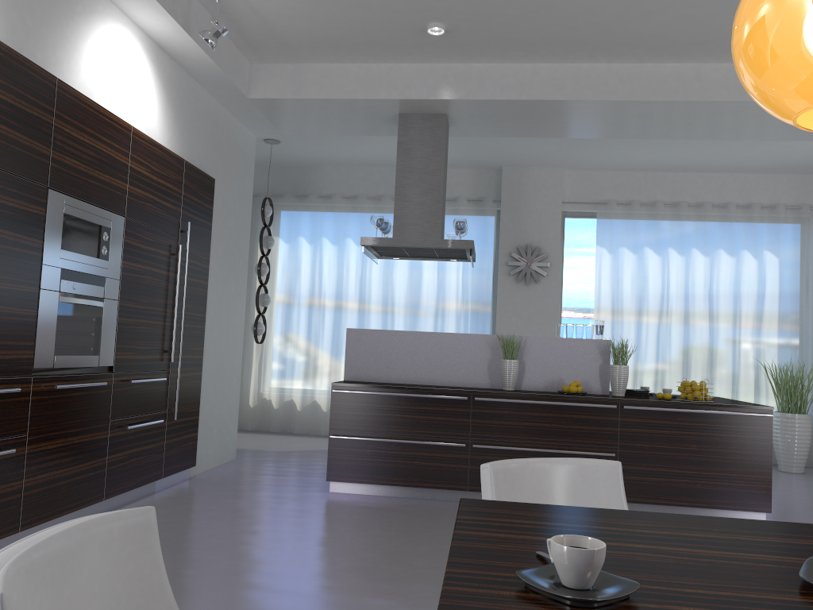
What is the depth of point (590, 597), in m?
1.042
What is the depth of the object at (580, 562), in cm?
105.9
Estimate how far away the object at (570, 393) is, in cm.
555.0
